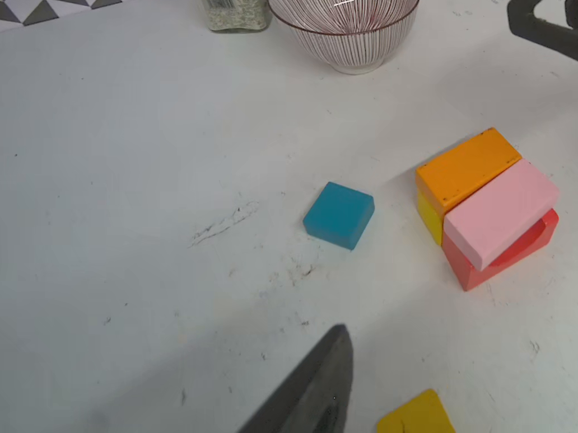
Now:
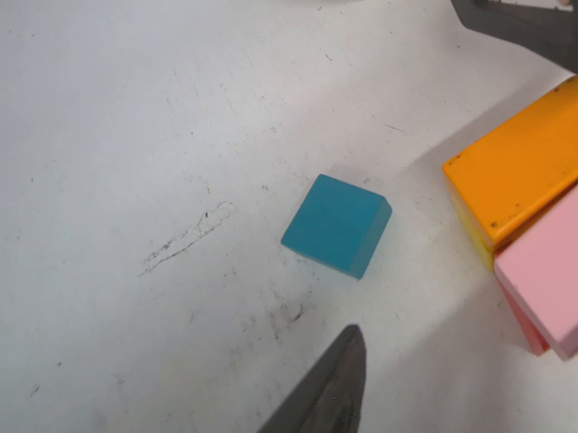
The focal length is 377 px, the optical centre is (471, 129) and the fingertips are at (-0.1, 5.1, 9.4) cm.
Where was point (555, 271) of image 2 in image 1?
[480, 219]
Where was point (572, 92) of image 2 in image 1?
[491, 135]
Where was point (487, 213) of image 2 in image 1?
[441, 193]
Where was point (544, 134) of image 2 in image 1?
[473, 156]
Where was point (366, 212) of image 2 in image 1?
[359, 205]
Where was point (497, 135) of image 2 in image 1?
[446, 155]
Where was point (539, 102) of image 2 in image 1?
[472, 139]
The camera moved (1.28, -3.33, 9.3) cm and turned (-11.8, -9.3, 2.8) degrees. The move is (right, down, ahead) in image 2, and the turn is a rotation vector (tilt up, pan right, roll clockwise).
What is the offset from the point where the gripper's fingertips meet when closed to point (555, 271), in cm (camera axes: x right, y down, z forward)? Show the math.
In image 1: (480, 219)
Lens distortion: small
Without the rotation = (480, 219) rotated by (11.8, 9.3, -2.8) degrees = (544, 138)
Disparity in y = 138 − 271 = -133 px
Pixels from centre = 138 − 129 = 9 px
Depth = (focal length × move down − pixels from centre × move ahead) / disparity = (377 × (-3.33) − 9 × 9.3) / (-133) = (-1255.41 − 83.7) / (-133) = -1339.11 / (-133) = 10.1 cm
Right of the camera ≈ 2.2 cm
Down from the camera ≈ 3.5 cm
Offset = (right, down, depth) − fingertips = (2.2, 3.5, 10.1) − (-0.1, 5.1, 9.4) = (2.3, -1.6, 0.7) cm
Would the fingertips close on that exact spot? maybe
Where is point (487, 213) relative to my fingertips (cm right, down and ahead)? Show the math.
In image 1: (441, 193)
Lens distortion: small
Without the rotation = (441, 193) rotated by (11.8, 9.3, -2.8) degrees = (504, 114)
Disparity in y = 114 − 213 = -99 px
Pixels from centre = 114 − 129 = -15 px
Depth = (focal length × move down − pixels from centre × move ahead) / disparity = (377 × (-3.33) − (-15) × 9.3) / (-99) = (-1255.41 − (-139.5)) / (-99) = -1115.91 / (-99) = 11.3 cm
Right of the camera = (x − centre x) × depth / focal length = (487 − 471) × 11.3 / 377 = 0.5 cm
Down from the camera = (y − centre y) × depth / focal length = (213 − 129) × 11.3 / 377 = 2.5 cm
Offset = (right, down, depth) − fingertips = (0.5, 2.5, 11.3) − (-0.1, 5.1, 9.4) = (0.6, -2.6, 1.9) cm
Would the fingertips close on that exact spot? no
